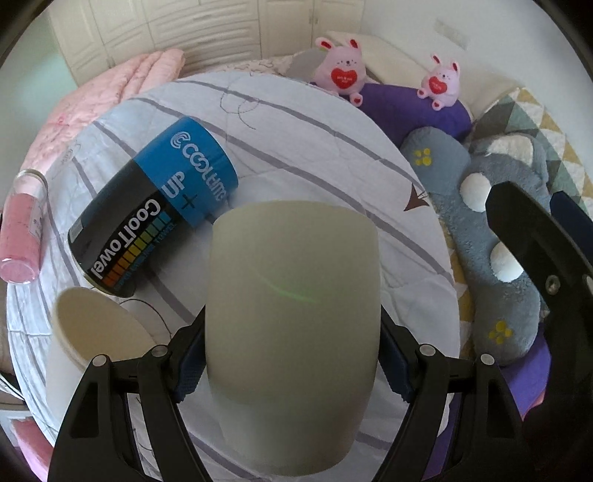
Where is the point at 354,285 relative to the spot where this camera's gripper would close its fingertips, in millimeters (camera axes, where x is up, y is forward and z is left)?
(21, -55, -22)

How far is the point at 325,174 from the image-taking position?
0.552 feet

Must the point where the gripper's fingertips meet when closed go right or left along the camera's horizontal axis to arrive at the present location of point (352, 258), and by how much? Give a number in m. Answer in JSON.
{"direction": "right", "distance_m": 0.021}

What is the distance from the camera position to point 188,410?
103 mm

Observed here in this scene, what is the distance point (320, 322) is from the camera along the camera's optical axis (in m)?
0.07

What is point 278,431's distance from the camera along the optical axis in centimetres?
6.2

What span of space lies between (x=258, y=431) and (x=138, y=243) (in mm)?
107

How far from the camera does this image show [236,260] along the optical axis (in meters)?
0.07

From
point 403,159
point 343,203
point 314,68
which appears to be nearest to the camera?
point 343,203

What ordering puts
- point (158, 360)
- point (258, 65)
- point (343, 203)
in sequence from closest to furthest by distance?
point (158, 360) < point (343, 203) < point (258, 65)

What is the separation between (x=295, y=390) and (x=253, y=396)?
1.5cm

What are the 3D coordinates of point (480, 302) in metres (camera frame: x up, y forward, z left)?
(-0.143, 0.402, -0.464)

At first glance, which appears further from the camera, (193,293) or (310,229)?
(193,293)

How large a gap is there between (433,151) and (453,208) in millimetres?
155

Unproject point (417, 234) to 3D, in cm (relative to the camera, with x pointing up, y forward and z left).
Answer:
(0.7, 15.1, -9.3)

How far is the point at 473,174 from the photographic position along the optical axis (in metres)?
0.40

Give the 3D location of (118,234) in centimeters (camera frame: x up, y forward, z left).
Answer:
(0.5, 9.5, 9.1)

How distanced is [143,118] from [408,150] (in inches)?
23.22

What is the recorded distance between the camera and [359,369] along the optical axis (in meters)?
0.07

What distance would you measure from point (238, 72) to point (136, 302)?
0.977 ft

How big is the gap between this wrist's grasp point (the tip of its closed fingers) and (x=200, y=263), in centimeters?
6.5

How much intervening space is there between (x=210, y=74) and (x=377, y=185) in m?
0.28

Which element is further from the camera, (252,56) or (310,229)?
(252,56)

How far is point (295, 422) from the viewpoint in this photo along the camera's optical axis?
6.3cm

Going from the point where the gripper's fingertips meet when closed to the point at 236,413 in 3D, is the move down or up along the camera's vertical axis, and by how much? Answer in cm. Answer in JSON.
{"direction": "down", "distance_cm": 3.1}

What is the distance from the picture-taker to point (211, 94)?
21.9 cm
